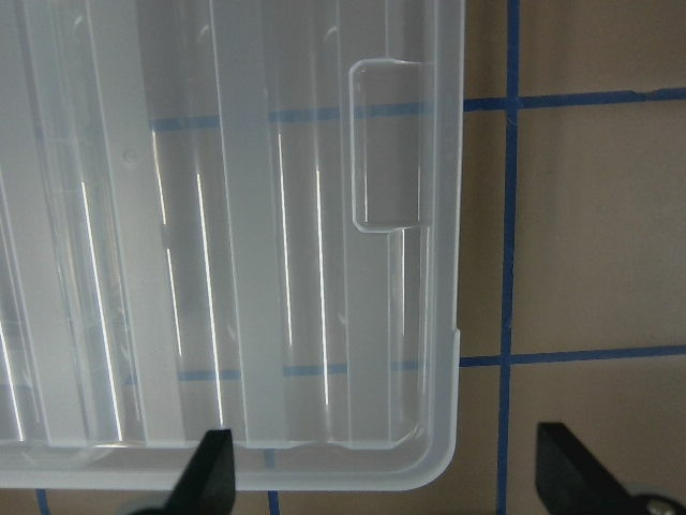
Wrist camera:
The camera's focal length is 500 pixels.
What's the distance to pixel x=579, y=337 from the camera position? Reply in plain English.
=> Pixel x=579, y=337 sits 48.1 cm from the camera.
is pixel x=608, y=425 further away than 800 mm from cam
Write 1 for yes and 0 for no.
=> 0
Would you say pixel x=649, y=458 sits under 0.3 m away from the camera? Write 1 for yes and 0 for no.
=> 0
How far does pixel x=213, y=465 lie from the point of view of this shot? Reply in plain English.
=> The range from the camera to pixel x=213, y=465 is 12.6 cm.
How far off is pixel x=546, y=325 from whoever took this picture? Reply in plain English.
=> The distance between the lens and pixel x=546, y=325 is 47.8 cm.
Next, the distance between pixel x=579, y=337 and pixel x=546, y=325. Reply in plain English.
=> Going straight from pixel x=579, y=337 to pixel x=546, y=325 covers 3.6 cm.
